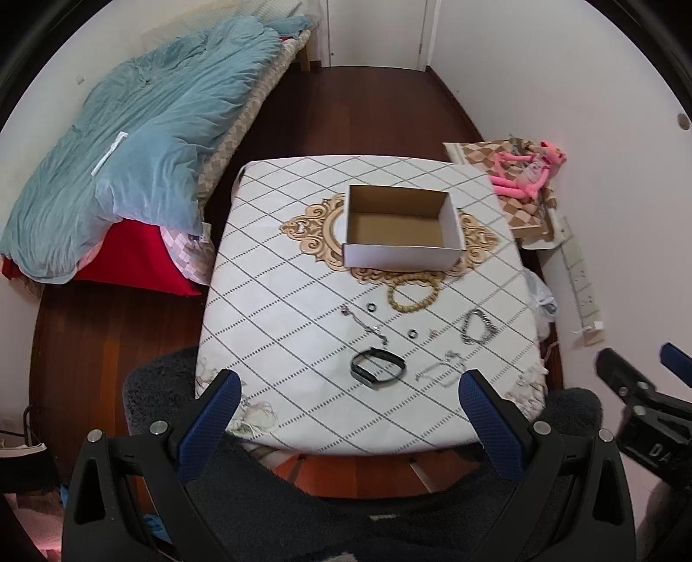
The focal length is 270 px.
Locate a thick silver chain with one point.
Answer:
(478, 327)

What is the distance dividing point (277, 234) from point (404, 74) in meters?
2.293

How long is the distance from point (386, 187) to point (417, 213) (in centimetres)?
8.5

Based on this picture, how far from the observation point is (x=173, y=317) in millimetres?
882

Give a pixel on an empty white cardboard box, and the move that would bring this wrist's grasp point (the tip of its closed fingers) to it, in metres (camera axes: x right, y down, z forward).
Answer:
(399,231), offset (0.091, -0.145, 0.325)

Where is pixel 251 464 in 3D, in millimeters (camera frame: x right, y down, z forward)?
(-136, 240, 298)

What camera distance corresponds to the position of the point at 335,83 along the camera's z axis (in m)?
1.575

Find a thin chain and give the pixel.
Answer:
(366, 327)

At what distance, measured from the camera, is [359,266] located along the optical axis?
0.422 metres

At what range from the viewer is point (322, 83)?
5.180 ft

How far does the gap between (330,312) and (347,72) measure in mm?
2305

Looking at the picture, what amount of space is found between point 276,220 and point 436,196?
29.1cm

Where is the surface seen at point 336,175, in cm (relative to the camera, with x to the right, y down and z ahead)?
(-2.4, -24.6, 51.5)

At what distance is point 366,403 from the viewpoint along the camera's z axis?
0.347 m

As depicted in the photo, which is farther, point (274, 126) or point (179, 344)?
point (274, 126)

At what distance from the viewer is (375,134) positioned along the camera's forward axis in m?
1.271

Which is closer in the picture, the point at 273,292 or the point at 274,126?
the point at 273,292

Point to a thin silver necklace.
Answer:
(440, 369)

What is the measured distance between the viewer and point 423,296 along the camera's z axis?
410 millimetres

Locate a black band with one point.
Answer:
[376,368]

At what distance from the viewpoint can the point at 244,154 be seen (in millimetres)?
1204

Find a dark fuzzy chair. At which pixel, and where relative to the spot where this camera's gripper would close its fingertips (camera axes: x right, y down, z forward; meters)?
(302,496), offset (-0.062, 0.241, 0.148)

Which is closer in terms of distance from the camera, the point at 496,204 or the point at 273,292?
the point at 273,292
